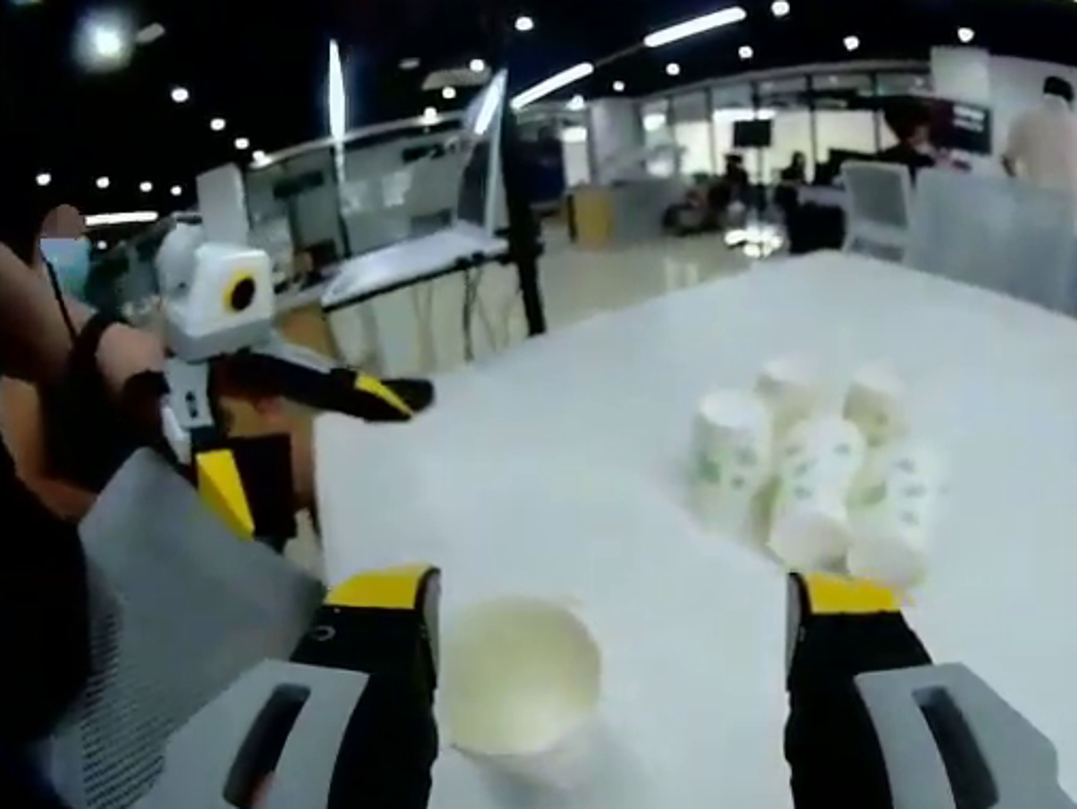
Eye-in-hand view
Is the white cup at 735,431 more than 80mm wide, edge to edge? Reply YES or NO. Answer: NO
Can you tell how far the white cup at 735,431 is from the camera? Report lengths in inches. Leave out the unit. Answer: 10.7
